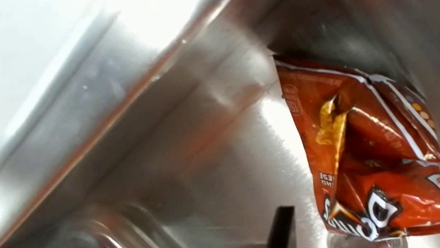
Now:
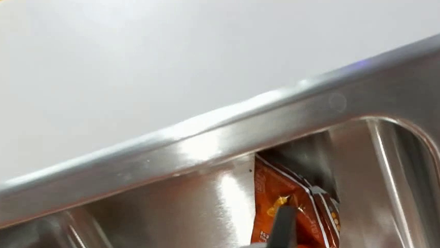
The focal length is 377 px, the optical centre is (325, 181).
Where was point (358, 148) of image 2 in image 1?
out of view
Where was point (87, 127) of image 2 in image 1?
[6, 65]
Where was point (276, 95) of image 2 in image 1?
out of view
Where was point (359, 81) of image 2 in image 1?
out of view
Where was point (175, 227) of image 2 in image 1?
[219, 204]
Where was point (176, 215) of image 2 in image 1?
[214, 189]
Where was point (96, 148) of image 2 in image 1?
[30, 94]
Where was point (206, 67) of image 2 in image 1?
out of view
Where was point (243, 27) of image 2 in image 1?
out of view
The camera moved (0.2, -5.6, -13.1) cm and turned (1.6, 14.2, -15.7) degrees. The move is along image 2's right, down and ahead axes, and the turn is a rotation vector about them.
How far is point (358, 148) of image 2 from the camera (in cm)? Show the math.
Match in image 1: out of view, so can't triangulate
Estimated depth: about 34.4 cm
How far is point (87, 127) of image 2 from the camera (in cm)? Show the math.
Match in image 1: (6, 65)
Lens distortion: small
Corrected for the turn = (6, 65) rotated by (-1.6, -14.2, 15.7) degrees = (-132, -74)
Parallax in x = -132 - 87 = -219 px
Pixels from centre = -132 - 325 = -457 px
Depth = (focal length * move right - pixels from centre * move ahead) / parallax = (377 * 0.2 - (-457) * (-13.1)) / (-219) = (75.4 - 5986.7) / (-219) = -5911.3 / (-219) = 27.0 cm
